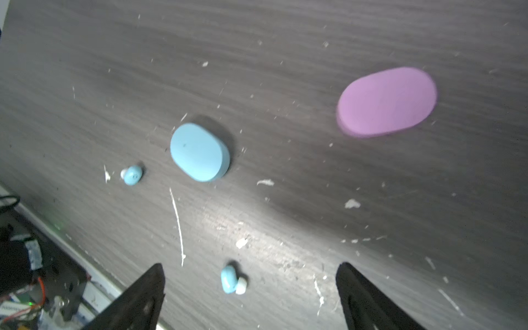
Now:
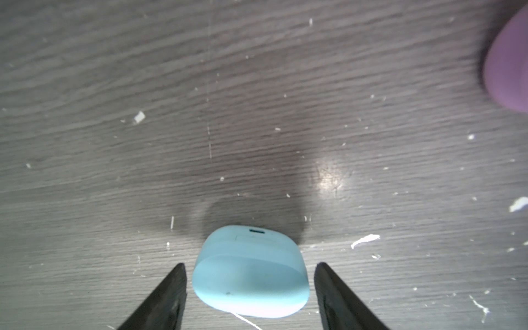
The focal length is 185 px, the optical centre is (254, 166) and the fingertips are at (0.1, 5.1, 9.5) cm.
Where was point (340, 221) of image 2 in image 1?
[258, 161]
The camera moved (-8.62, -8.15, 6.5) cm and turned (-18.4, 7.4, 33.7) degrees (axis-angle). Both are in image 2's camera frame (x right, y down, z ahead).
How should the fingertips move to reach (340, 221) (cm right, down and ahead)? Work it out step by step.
In image 1: (258, 161)
Lens distortion: small
With the camera's turn undone = (258, 161) rotated by (18.4, -7.4, -33.7) degrees = (213, 108)
Disparity in x = 213 - 340 = -127 px
Pixels from centre = 213 - 254 = -41 px
Depth = (focal length * move right - pixels from centre * move ahead) / disparity = (185 * (-8.62) - (-41) * 6.5) / (-127) = (-1594.7 - (-266.5)) / (-127) = -1328.2 / (-127) = 10.5 cm
Right of the camera ≈ 4.9 cm
Down from the camera ≈ 2.9 cm
From the fingertips = (right, down, depth) - fingertips = (4.9, 2.9, 10.5) - (0.1, 5.1, 9.5) = (4.8, -2.2, 1.0) cm
Between the fingers? no
